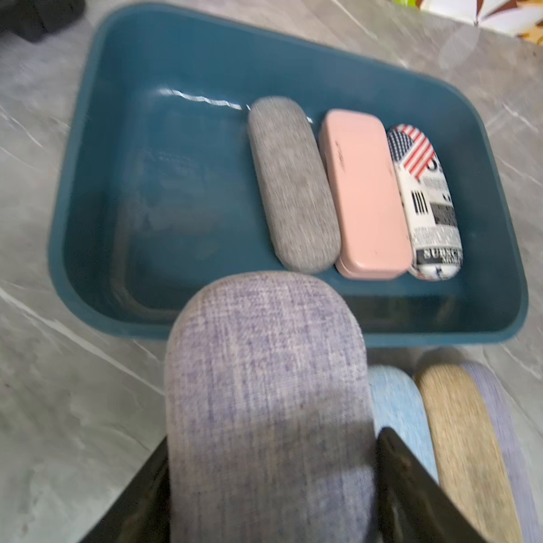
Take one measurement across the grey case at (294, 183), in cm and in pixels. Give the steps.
Real span ≈ 6.0 cm
Edges: (261, 192), (326, 176)
Span in pixels = √((326 − 261)² + (192 − 176)²) = 67 px
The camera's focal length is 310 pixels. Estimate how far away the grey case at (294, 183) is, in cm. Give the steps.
Depth = focal length × real span / span in pixels = 310 × 6.0 / 67 = 27.8 cm
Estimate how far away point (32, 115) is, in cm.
26.1
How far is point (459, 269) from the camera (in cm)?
31.3
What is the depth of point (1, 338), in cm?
21.1
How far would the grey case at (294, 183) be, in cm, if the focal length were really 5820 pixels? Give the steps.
Depth = focal length × real span / span in pixels = 5820 × 6.0 / 67 = 521.2 cm
